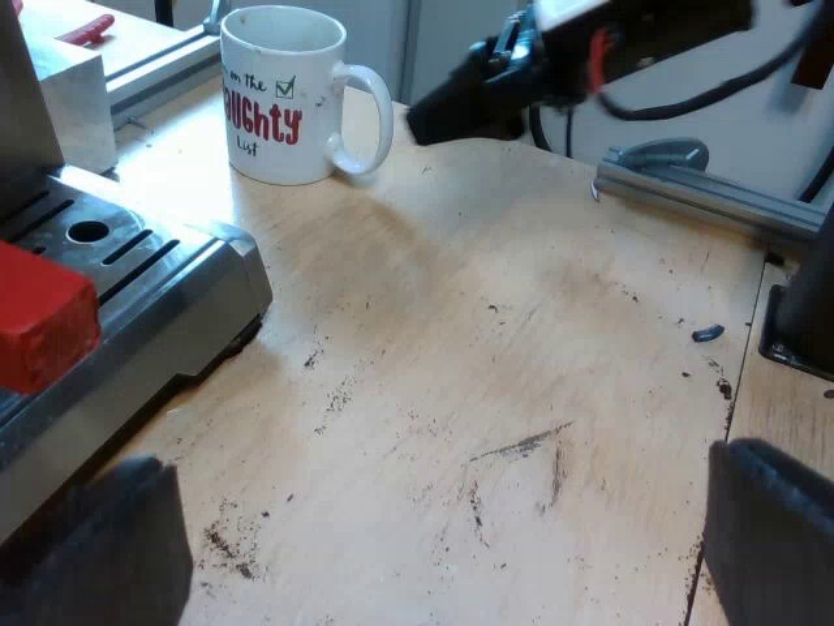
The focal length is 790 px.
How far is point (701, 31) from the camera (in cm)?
38.1
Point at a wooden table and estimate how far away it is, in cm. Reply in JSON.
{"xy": [495, 391], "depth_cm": 42.3}
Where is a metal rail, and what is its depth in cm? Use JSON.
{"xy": [704, 196], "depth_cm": 57.6}
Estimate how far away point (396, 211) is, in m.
0.548
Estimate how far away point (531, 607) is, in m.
0.329
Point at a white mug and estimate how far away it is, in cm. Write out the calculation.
Location: (284, 94)
Edge pixels: (223, 98), (387, 89)
Apparent span = √((387 - 223)² + (98 - 89)²) = 164 px
Physical span ≈ 11.2 cm
Depth = focal length · physical span / apparent span = 790 · 11.2 / 164 = 54.0 cm
